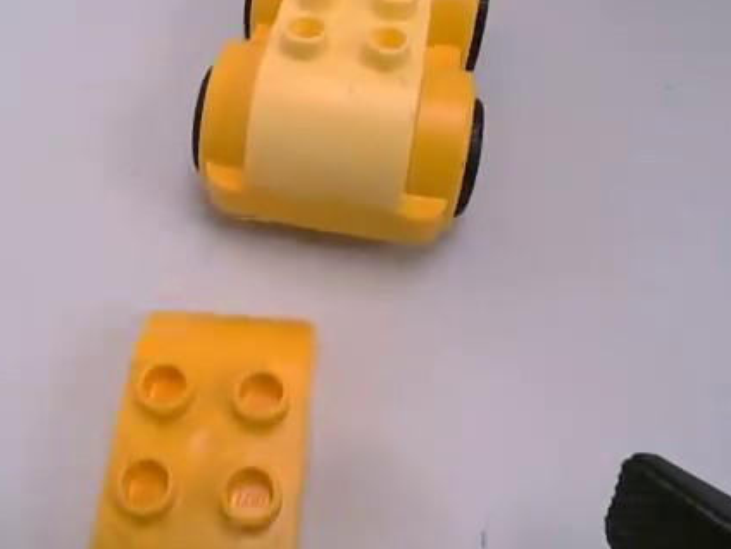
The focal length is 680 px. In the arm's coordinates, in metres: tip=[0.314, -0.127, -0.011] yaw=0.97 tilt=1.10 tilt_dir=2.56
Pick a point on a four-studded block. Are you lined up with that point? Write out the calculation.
Four-studded block: pixel (204, 494)
Where the gripper would land if lowered vertically: (289, 509)
Offset right in the image ≈ -0.013 m
Offset up in the image ≈ 0.002 m
Image right, in the arm's axes = (cos(yaw), sin(yaw)) = (cos(0.97), sin(0.97)) = (0.565, 0.825)
Image up, in the arm's axes = (-sin(yaw), cos(yaw)) = (-0.825, 0.565)
Move = offset right × image right + offset up × image up = -0.013 × (0.565, 0.825) + 0.002 × (-0.825, 0.565) = (-0.009, -0.010) m
New position = tip + move = (0.314, -0.127) + (-0.009, -0.010) = (0.305, -0.137) m
Length of the move = √((-0.009)² + (-0.010)²) = 0.013 m
Lined up (within 0.02 m)? 0.013 < 0.02, so yes
